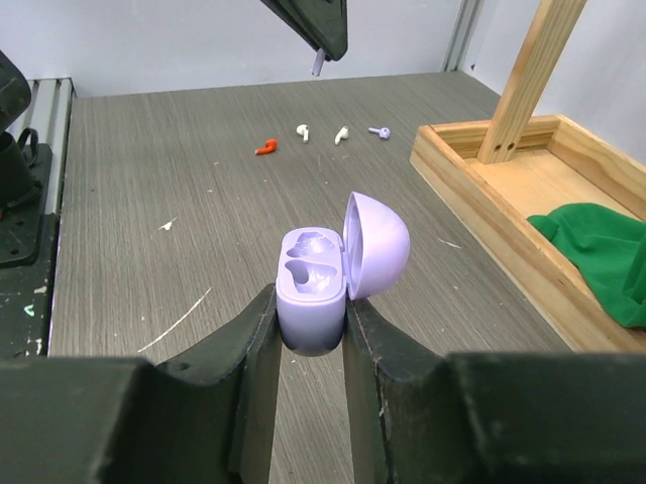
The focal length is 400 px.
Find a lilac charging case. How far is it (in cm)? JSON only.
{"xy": [308, 303], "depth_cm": 10.7}
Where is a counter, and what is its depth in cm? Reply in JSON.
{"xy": [131, 202], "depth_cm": 42.0}
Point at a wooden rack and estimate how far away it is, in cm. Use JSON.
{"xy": [526, 71], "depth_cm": 44.3}
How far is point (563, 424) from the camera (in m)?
0.03
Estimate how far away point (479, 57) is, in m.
0.78
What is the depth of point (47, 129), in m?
0.50
